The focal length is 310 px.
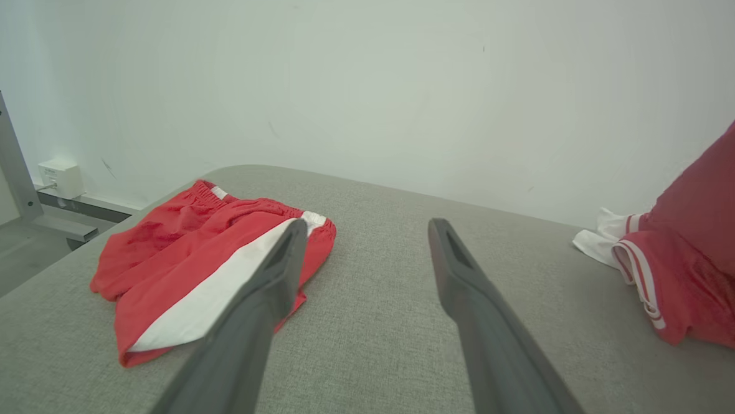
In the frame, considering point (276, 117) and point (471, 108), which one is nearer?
point (471, 108)

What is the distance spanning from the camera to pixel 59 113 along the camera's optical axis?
0.740 m

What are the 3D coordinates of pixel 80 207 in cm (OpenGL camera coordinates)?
(-83.2, -0.2, -82.4)

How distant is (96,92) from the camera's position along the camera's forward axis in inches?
27.71

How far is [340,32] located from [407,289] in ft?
1.729

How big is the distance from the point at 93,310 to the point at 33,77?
0.897 meters

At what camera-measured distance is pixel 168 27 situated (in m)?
0.625

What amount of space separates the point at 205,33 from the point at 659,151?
0.958 meters

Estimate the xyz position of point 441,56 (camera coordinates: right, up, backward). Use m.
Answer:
(0.142, 0.288, -0.581)

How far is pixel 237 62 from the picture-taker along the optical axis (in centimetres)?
63.5

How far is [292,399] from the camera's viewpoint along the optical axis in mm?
188

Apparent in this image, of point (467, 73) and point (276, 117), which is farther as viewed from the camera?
point (276, 117)

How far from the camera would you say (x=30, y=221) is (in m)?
0.692

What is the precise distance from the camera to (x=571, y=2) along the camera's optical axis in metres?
0.521

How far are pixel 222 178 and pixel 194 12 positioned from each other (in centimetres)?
39.1

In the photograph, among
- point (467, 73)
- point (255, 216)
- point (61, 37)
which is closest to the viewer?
point (255, 216)

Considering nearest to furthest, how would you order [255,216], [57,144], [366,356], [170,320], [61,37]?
[170,320], [366,356], [255,216], [61,37], [57,144]

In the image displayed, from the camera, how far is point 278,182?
47.0cm

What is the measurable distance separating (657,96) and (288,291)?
775 mm

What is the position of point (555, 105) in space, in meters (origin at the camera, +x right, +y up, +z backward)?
(0.367, 0.198, -0.586)

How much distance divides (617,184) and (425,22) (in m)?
0.517

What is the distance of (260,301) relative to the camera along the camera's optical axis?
0.238ft

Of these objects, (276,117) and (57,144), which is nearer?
(276,117)
